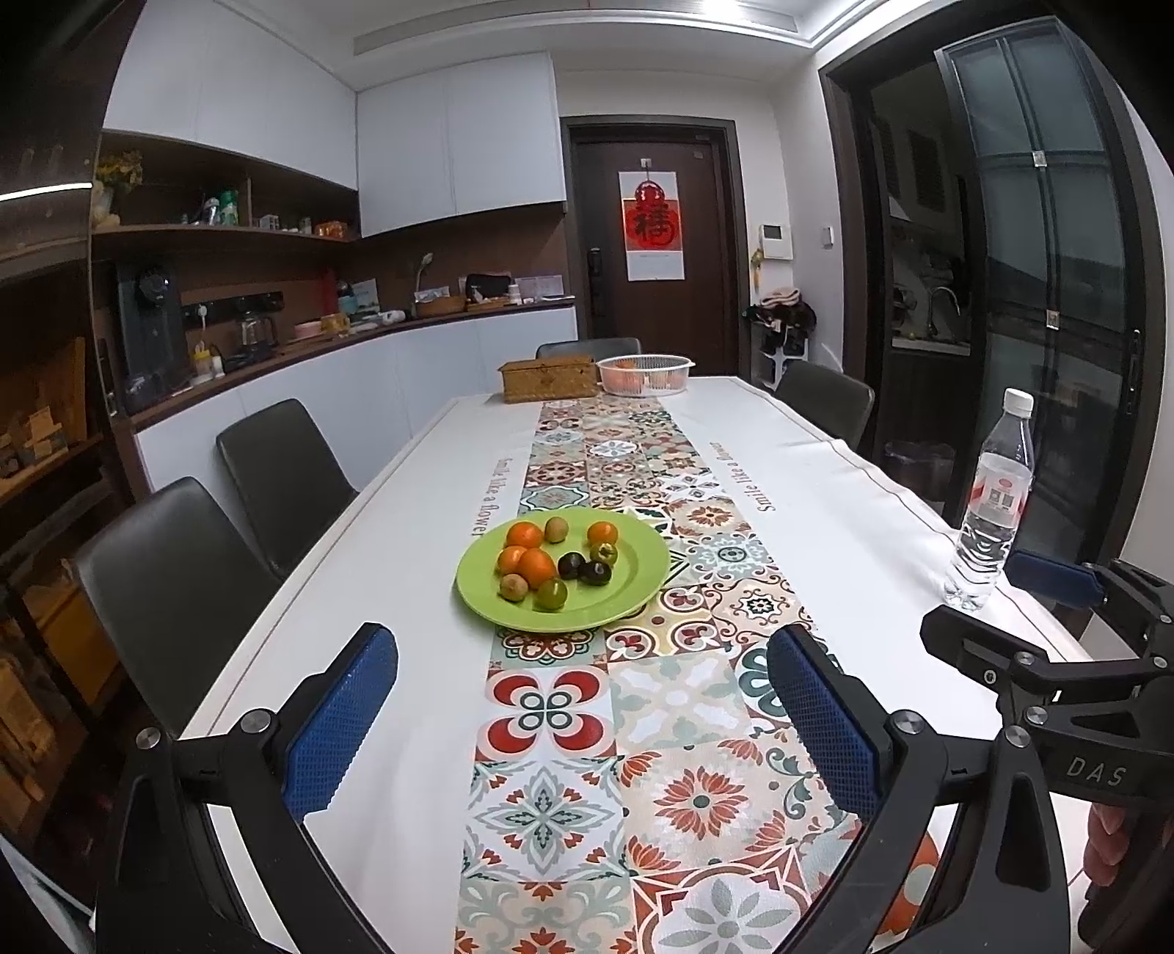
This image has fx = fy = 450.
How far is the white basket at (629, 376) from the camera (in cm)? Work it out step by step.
Actual size ≈ 23.8 cm
Edge pixels: (600, 375), (688, 375)
Apparent size = 688 - 600 = 88 px
Depth = focal length * actual size / apparent size = 450 * 23.8 / 88 = 121.7 cm
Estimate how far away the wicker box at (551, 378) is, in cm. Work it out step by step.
Actual size ≈ 25.3 cm
Edge pixels: (503, 383), (596, 375)
Apparent size = sqrt((596 - 503)^2 + (383 - 375)^2) = 93 px
Depth = focal length * actual size / apparent size = 450 * 25.3 / 93 = 122.4 cm
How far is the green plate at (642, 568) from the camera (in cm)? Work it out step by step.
Actual size ≈ 22.0 cm
Edge pixels: (455, 582), (669, 559)
Apparent size = sqrt((669 - 455)^2 + (582 - 559)^2) = 215 px
Depth = focal length * actual size / apparent size = 450 * 22.0 / 215 = 46.0 cm
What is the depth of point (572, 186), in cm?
195.9
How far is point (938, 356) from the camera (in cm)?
175.7
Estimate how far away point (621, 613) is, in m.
0.383
